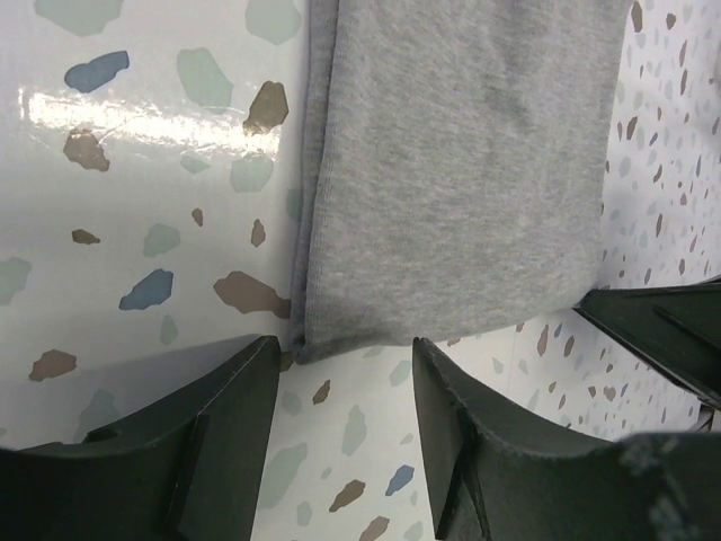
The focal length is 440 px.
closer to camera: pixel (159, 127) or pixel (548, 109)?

Pixel (159, 127)

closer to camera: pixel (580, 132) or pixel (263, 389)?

Pixel (263, 389)

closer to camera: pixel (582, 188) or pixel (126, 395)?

Pixel (126, 395)

